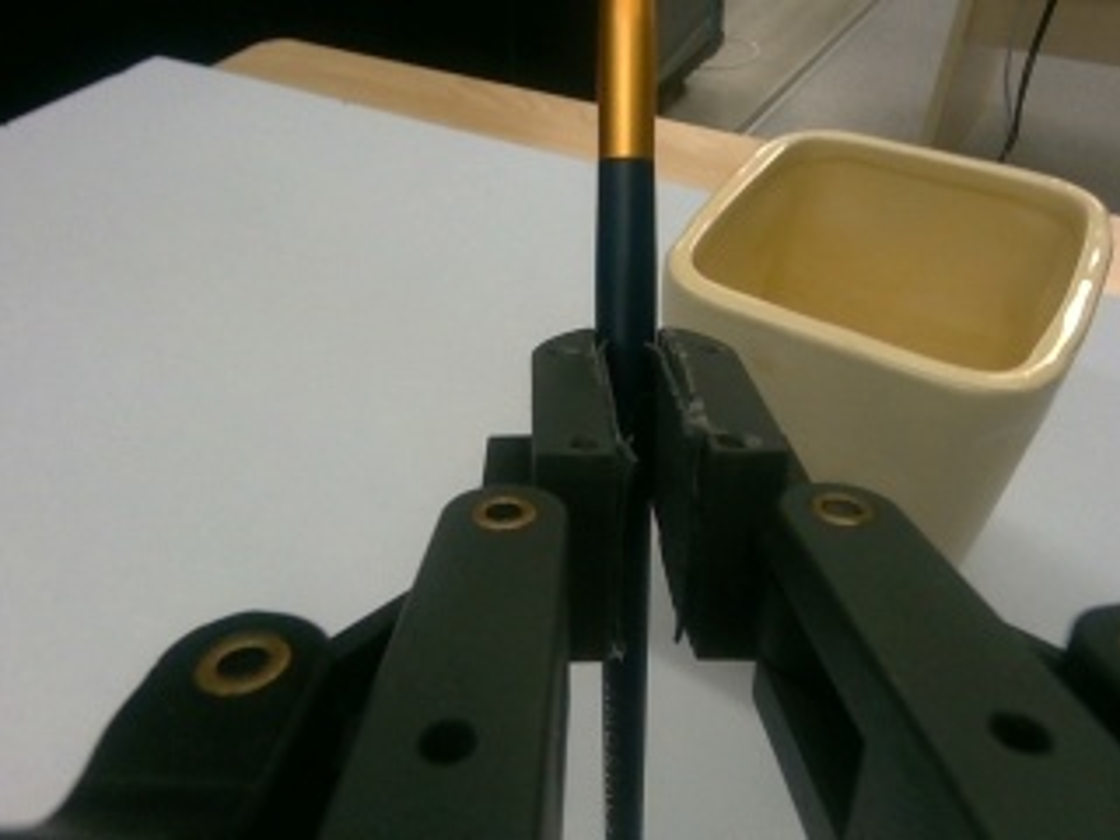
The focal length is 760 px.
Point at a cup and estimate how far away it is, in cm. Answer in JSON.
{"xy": [887, 264], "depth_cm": 21.5}
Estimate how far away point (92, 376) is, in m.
0.34
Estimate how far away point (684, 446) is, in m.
0.09
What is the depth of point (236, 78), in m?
0.54
